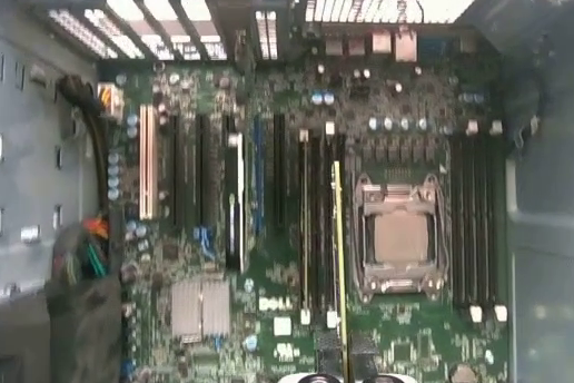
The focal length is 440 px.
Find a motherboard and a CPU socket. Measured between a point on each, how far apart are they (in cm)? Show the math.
Motherboard: pixel (288, 216), depth ≈ 35.4 cm
CPU socket: pixel (395, 223), depth ≈ 35.3 cm
Difference across the image ≈ 8.5 cm
Depth difference = 35.4 - 35.3 = 0.1 cm
Straight-line distance = sqrt(difference across the image^2 + depth difference^2) = sqrt(8.5^2 + 0.1^2) = 8.5 cm
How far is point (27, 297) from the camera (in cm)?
23.2
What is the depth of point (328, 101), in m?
0.353
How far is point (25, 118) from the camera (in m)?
0.250
